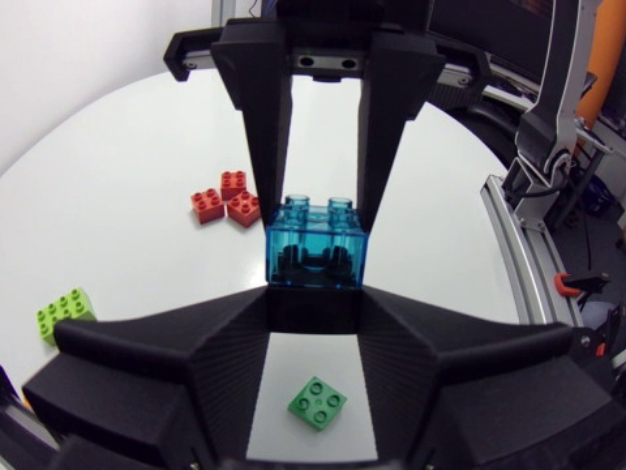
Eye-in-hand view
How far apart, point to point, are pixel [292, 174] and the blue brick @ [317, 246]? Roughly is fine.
approx. 32 cm
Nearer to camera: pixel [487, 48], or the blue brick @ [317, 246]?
the blue brick @ [317, 246]
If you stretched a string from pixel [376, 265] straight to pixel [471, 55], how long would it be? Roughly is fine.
approx. 23 cm
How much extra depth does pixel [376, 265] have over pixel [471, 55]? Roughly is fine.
approx. 20 cm
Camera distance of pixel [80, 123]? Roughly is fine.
approx. 46 cm
